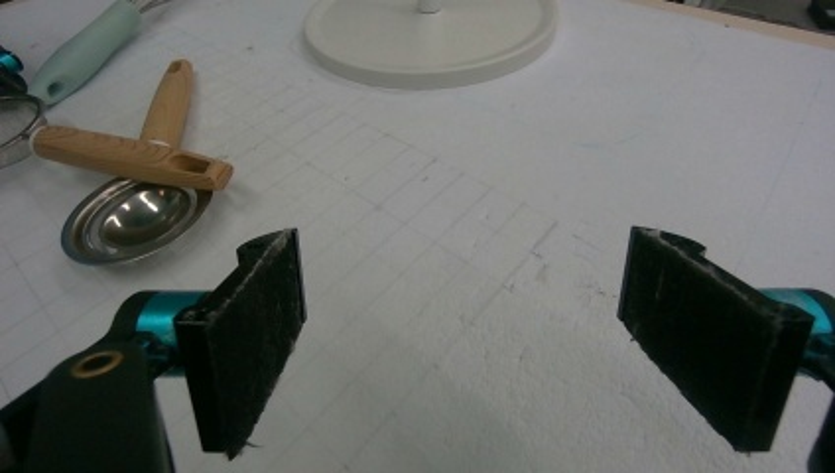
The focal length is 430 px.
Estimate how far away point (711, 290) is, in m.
0.072
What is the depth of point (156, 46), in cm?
36.9
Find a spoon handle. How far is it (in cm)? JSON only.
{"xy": [164, 127], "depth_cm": 25.2}
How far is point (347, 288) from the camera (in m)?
0.193
